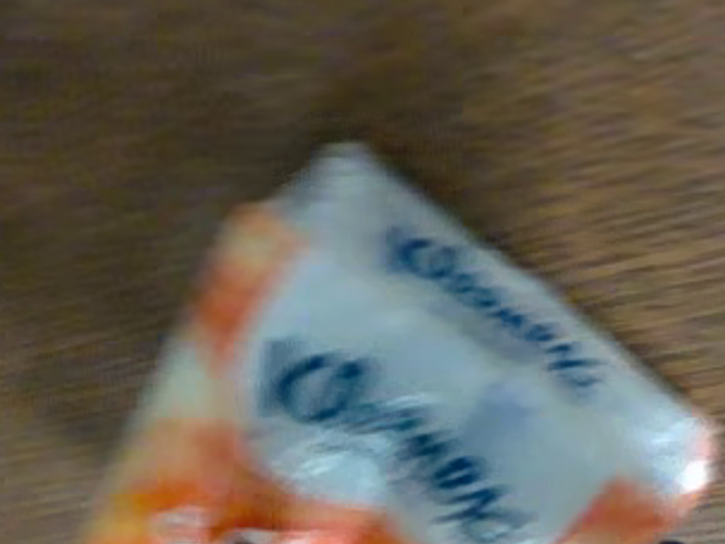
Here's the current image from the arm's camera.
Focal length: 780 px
> Quick one: depth of pixel (187, 39), in centimeters?
10cm
> Which has the larger distance to the camera, pixel (34, 237) or pixel (39, 466)?
pixel (39, 466)
> Pixel (723, 118): less than 20cm from camera?
yes
> Please verify whether the lens is less than 8cm from pixel (3, 442).
no
> Pixel (566, 349) from pixel (39, 466), distance, in centimeters?
11cm
> What is the distance between pixel (187, 39) and pixel (3, 442), measured point to point, in centimeters?
9cm
> Could you estimate how far pixel (127, 56) is from the camera, in centimeters?
10cm
> depth of pixel (566, 349)
(Unit: centimeters)
8cm
